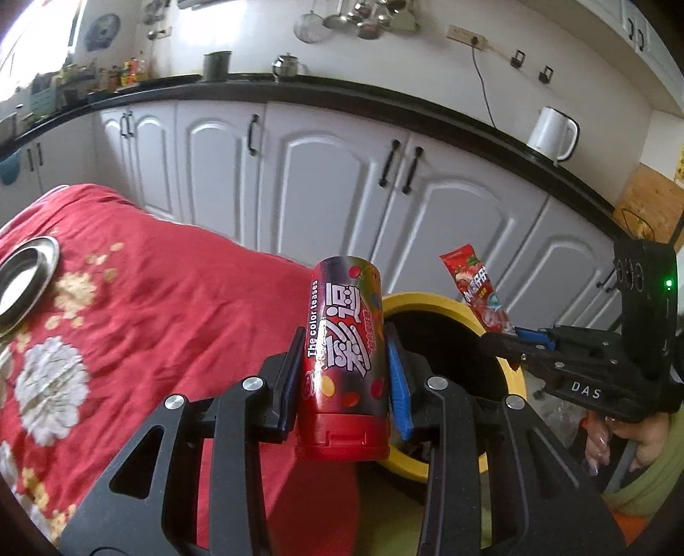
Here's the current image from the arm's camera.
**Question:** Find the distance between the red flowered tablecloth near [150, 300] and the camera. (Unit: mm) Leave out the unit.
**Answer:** 210

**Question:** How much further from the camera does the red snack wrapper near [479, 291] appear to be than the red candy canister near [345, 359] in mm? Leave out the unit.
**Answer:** 86

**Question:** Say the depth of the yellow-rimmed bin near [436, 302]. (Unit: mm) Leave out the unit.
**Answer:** 383

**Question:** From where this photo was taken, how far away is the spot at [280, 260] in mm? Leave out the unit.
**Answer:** 309

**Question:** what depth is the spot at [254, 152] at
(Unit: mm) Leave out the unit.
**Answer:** 689

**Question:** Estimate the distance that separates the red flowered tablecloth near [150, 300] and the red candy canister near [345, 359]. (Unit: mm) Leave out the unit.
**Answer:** 225

